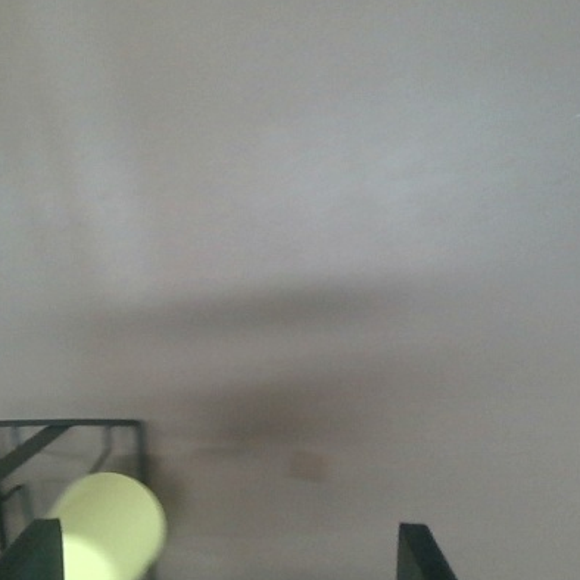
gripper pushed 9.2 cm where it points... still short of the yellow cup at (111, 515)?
yes
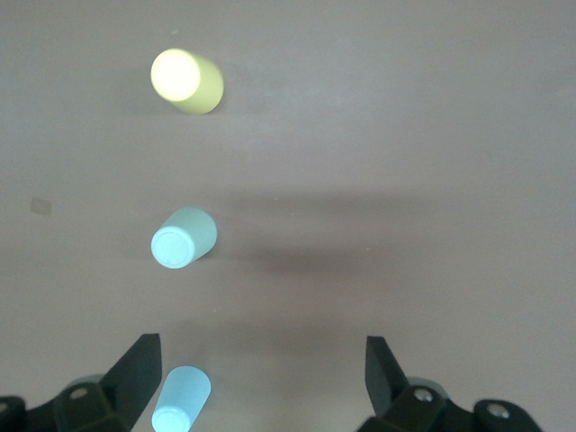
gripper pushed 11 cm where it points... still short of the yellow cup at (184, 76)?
yes
